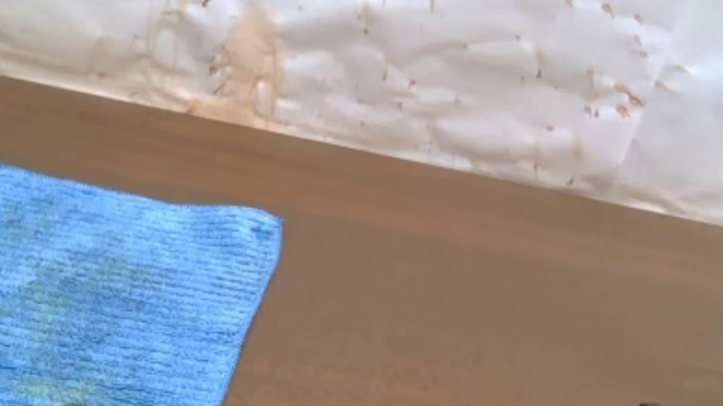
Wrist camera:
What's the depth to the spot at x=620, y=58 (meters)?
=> 0.582 meters.
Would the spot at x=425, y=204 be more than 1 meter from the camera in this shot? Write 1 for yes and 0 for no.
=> 0
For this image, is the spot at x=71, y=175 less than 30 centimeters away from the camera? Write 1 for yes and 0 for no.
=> 0
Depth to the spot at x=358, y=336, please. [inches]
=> 14.8 inches.
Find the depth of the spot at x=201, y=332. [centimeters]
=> 34.4 centimeters.
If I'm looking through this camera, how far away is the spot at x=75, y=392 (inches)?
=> 11.5 inches.
